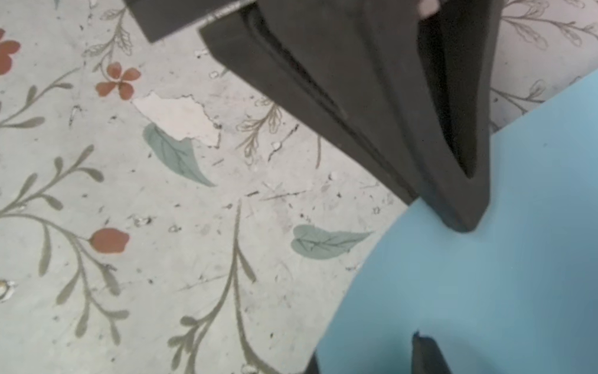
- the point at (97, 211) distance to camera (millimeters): 145
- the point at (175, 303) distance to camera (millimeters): 135
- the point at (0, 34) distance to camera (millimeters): 166
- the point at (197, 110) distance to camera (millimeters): 153
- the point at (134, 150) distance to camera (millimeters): 150
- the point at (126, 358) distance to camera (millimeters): 133
